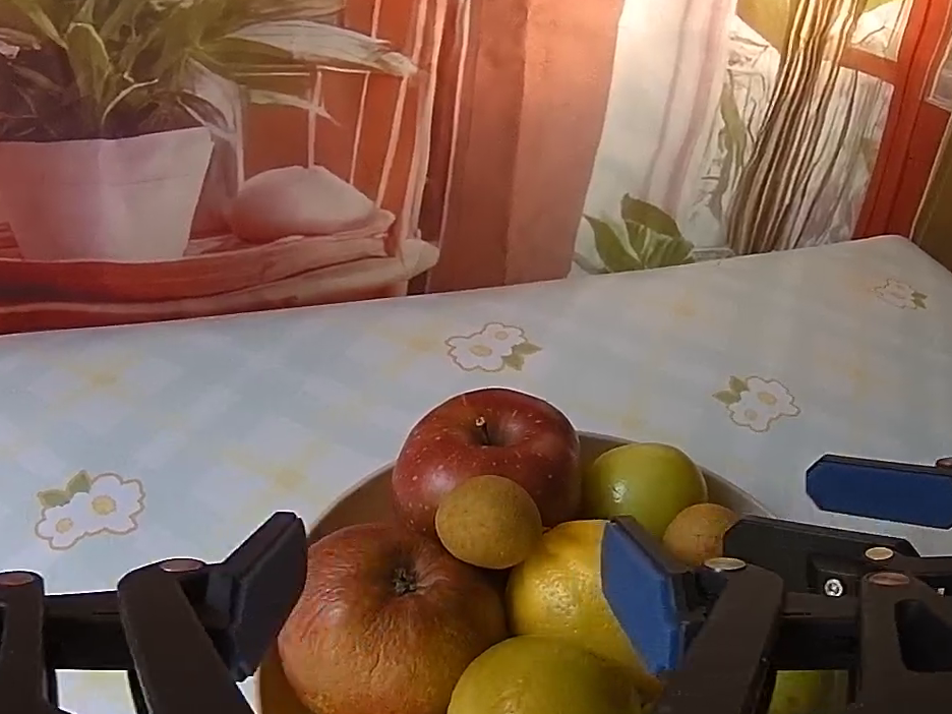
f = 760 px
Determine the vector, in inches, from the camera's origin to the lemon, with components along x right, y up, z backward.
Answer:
1.1, -2.5, -7.6
